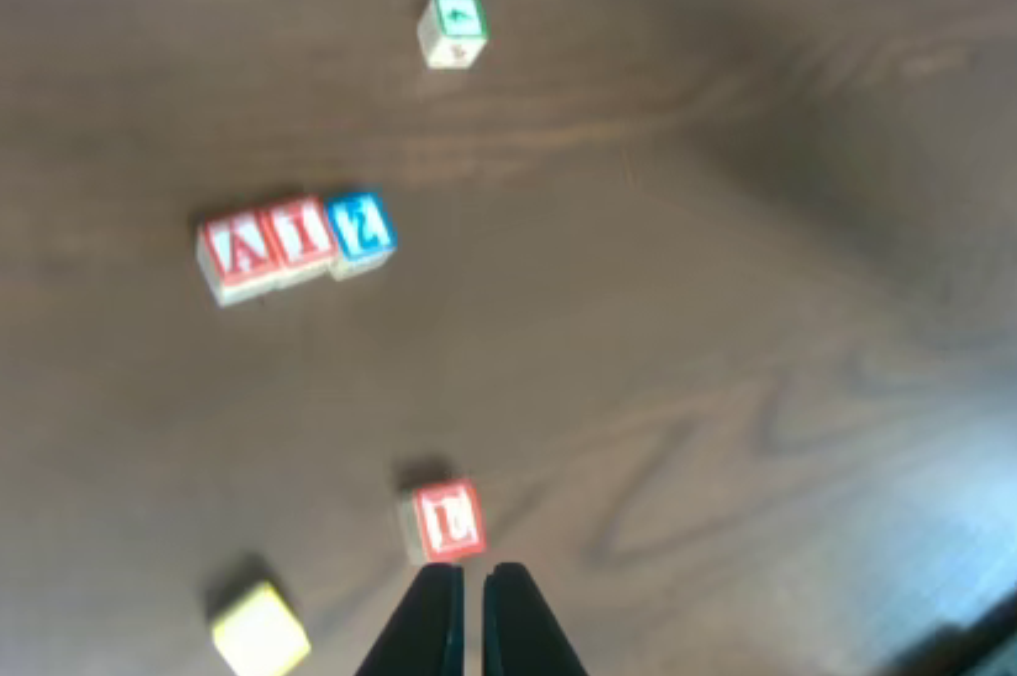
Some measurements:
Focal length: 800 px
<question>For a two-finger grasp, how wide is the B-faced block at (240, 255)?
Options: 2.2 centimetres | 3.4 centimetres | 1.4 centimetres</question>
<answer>3.4 centimetres</answer>
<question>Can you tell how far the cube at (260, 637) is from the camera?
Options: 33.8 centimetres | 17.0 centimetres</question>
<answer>33.8 centimetres</answer>
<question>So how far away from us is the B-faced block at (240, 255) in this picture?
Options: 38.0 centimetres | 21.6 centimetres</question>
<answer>38.0 centimetres</answer>
